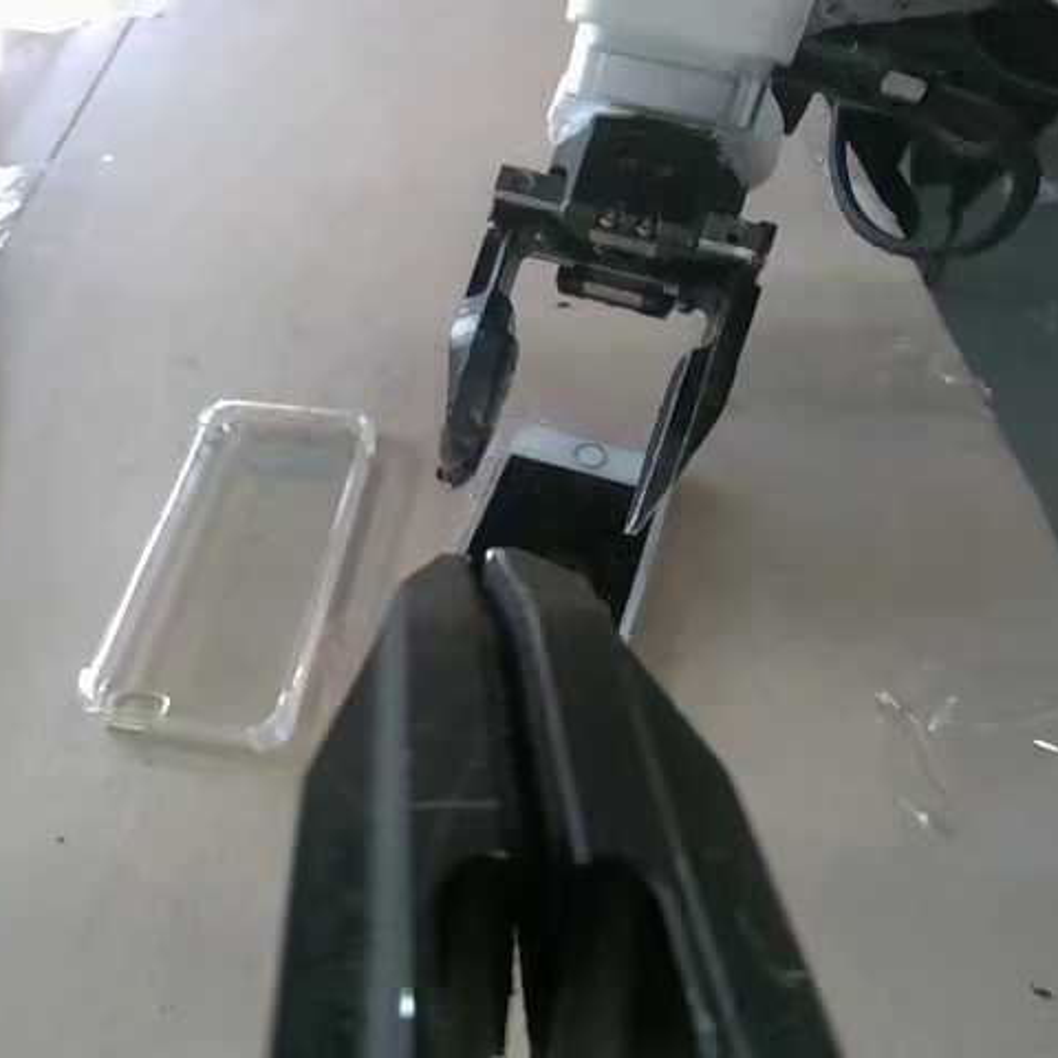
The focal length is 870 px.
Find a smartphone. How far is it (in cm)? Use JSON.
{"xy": [558, 501], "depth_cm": 27.9}
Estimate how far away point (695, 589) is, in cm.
26.0
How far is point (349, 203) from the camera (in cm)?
40.7
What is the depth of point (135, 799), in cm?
23.2
